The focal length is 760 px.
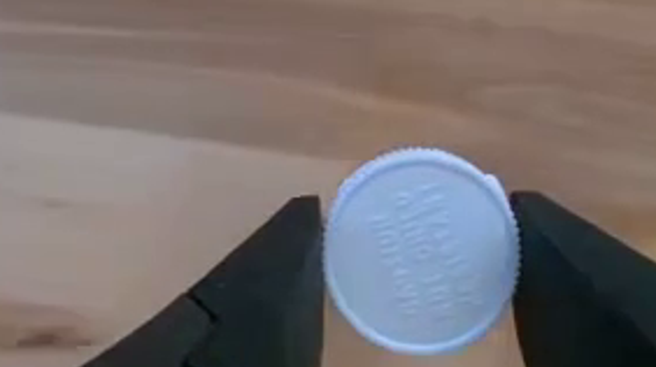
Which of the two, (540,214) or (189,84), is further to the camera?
(189,84)

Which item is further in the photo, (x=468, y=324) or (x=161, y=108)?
(x=161, y=108)

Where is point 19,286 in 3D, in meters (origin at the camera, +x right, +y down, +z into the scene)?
(-0.074, 0.024, 0.187)

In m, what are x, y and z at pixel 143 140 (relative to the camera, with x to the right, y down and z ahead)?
(-0.044, -0.011, 0.182)

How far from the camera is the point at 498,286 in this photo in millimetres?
100

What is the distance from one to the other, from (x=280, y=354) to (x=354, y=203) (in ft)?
0.101

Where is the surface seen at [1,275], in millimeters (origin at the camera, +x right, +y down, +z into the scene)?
(-78, 22, 187)

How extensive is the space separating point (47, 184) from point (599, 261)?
0.141m

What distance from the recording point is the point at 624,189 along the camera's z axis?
0.178 metres

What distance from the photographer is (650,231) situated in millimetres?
179

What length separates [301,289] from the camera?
0.082m

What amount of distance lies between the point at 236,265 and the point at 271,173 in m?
0.099

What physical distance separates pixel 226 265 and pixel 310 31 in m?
0.104

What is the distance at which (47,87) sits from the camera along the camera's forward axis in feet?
0.595

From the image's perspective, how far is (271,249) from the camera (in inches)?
3.44

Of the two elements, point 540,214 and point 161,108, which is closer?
point 540,214

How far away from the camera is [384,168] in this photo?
99mm

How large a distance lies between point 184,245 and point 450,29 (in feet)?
0.268

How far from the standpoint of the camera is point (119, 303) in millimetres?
187

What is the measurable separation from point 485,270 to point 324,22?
94 mm

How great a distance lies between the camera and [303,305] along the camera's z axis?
3.32 inches
